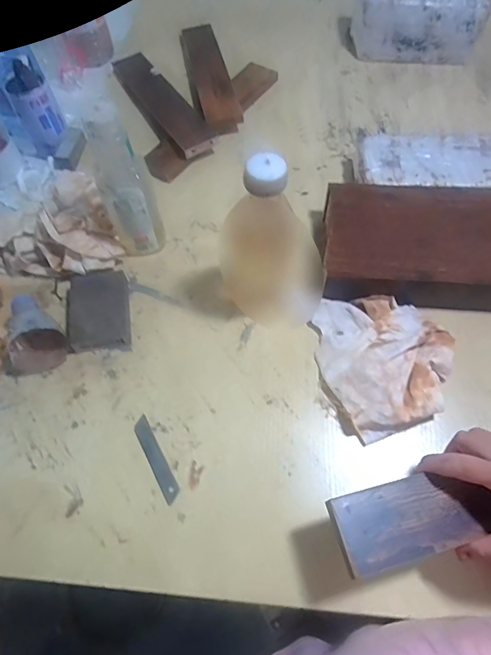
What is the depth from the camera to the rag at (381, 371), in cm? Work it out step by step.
Edge pixels: (373, 295), (373, 443)
Real size across the view ≈ 17.1 cm
Size in the image = 443 - 295 = 148 px
Focal length ≈ 420 px
Depth = focal length * real size / size in the image = 420 * 17.1 / 148 = 48.5 cm
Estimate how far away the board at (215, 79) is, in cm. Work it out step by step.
Edge pixels: (188, 28), (227, 134)
Real size across the view ≈ 19.9 cm
Size in the image = sqrt((227 - 188)^2 + (134 - 28)^2) = 113 px
Depth = focal length * real size / size in the image = 420 * 19.9 / 113 = 74.0 cm
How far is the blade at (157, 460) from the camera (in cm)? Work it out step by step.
Edge pixels: (138, 419), (175, 499)
Real size across the view ≈ 9.7 cm
Size in the image = sqrt((175 - 138)^2 + (499 - 419)^2) = 88 px
Depth = focal length * real size / size in the image = 420 * 9.7 / 88 = 46.3 cm
